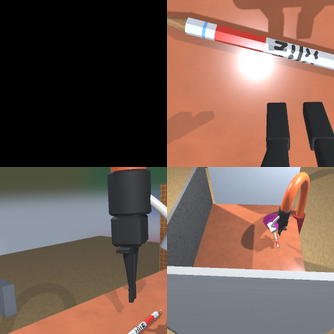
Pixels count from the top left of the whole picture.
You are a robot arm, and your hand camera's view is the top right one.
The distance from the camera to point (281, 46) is 5.2 inches.
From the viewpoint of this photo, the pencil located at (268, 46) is 5.2 inches away.
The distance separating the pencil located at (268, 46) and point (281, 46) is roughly 0.3 inches.
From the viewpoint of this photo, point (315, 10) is 5.1 inches away.
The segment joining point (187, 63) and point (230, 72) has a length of 1.2 inches.
